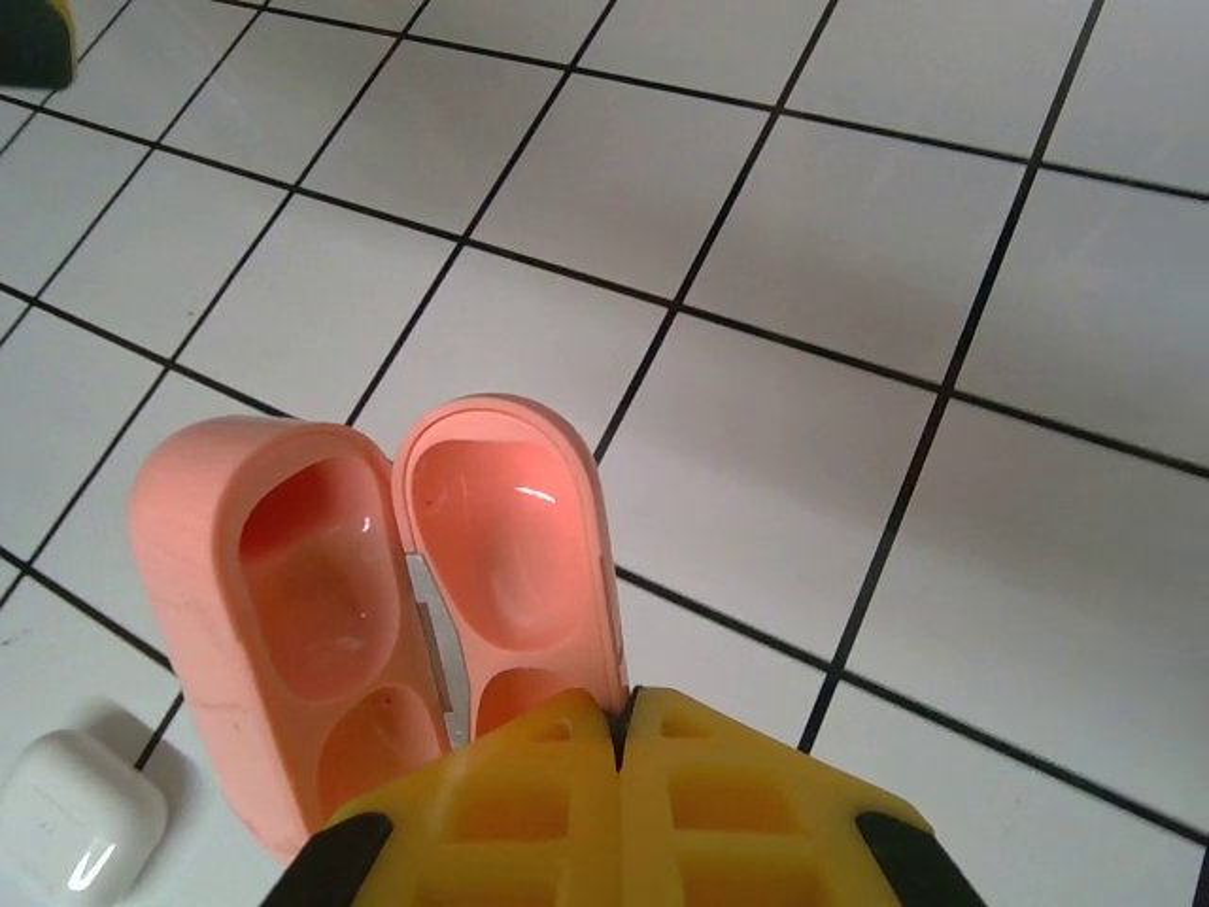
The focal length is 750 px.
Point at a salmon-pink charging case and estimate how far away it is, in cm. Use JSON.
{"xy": [305, 562], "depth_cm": 7.9}
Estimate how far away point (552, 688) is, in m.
0.088
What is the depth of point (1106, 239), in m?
0.255
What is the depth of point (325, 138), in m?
0.359
